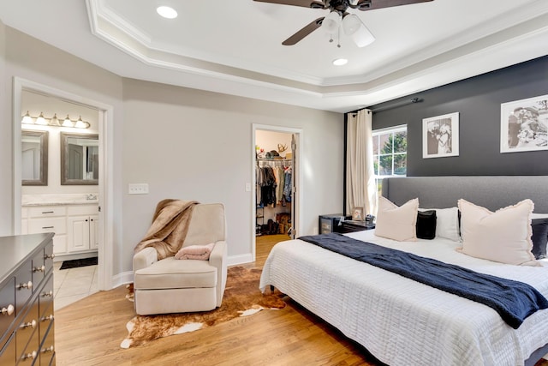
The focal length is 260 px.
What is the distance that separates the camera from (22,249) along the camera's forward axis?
1.21m

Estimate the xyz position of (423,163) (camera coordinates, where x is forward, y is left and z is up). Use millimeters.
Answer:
(3602, -2046, 270)

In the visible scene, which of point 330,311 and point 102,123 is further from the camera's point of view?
point 102,123

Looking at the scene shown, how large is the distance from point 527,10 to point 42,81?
4.14 meters

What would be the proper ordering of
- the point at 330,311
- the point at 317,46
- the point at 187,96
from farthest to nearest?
1. the point at 187,96
2. the point at 317,46
3. the point at 330,311

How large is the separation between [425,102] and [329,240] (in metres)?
2.39

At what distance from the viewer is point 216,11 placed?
2.20m

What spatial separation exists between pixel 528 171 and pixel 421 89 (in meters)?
1.54

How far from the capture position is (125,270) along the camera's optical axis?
10.3ft

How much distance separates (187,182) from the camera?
349 cm

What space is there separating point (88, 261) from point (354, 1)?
4642mm

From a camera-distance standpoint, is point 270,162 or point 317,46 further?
point 270,162

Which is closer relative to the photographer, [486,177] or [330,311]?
[330,311]

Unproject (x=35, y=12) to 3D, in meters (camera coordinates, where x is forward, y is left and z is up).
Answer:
(1.91, 1.73, 1.24)

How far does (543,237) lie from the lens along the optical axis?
2.15 meters

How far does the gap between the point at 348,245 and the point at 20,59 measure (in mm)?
3268

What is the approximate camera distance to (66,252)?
150 inches

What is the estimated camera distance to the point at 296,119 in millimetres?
4305

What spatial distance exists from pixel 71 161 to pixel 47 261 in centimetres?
344

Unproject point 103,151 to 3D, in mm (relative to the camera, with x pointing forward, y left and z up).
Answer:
(2928, 1901, 353)

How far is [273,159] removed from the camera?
19.5 ft

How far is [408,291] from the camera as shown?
163 cm

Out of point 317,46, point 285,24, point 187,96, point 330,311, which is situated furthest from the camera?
point 187,96
